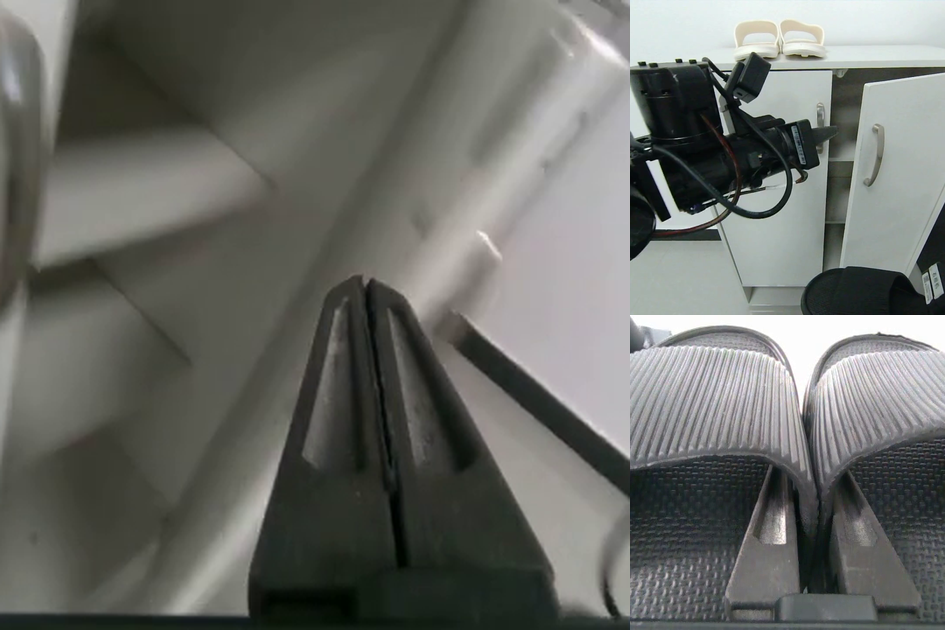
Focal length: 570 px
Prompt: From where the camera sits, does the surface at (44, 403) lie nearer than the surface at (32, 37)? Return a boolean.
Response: false

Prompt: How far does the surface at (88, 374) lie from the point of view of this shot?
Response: about 600 mm

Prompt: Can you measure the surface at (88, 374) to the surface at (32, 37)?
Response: about 482 mm

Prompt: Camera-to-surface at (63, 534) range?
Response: about 682 mm

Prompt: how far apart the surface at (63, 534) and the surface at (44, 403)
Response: about 217 mm

